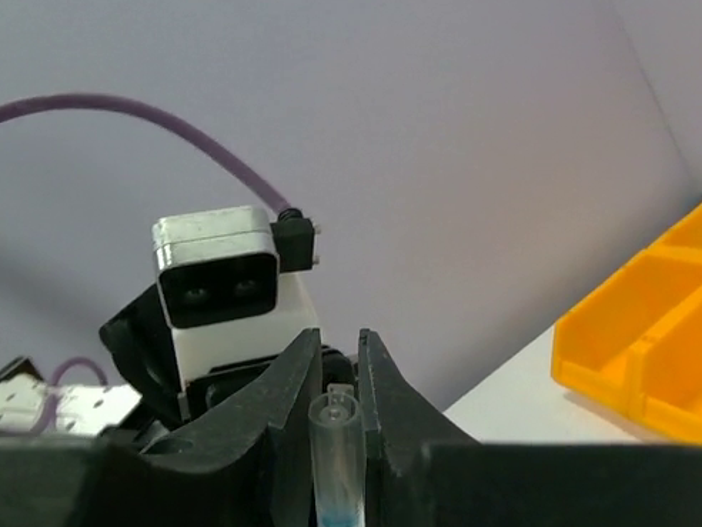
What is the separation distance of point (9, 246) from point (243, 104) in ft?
0.989

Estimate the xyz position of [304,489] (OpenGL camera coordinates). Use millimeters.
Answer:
(-9, -44, -108)

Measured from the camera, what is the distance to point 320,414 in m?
0.112

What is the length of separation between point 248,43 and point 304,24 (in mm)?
71

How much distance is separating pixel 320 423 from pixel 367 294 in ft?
2.060

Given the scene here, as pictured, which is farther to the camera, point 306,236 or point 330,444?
point 306,236

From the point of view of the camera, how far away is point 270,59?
663 millimetres

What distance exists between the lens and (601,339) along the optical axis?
624 mm

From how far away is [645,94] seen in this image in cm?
81.9

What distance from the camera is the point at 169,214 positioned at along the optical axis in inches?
25.58

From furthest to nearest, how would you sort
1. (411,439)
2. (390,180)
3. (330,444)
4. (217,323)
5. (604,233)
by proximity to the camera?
1. (604,233)
2. (390,180)
3. (217,323)
4. (330,444)
5. (411,439)

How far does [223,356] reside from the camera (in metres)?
0.207

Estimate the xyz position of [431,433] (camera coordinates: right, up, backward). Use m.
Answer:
(0.012, -0.025, -0.082)

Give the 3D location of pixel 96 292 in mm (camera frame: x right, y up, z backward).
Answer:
(-289, -32, -638)

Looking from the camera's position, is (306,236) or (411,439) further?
(306,236)

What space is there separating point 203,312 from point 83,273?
49.7cm

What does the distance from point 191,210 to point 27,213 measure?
0.566 ft

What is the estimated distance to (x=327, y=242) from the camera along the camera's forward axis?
0.713m

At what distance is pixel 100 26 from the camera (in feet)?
1.992

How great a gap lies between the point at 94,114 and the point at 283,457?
2.064 ft

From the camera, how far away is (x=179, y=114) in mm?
642

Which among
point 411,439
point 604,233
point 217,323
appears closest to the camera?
point 411,439

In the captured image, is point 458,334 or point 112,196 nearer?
point 112,196
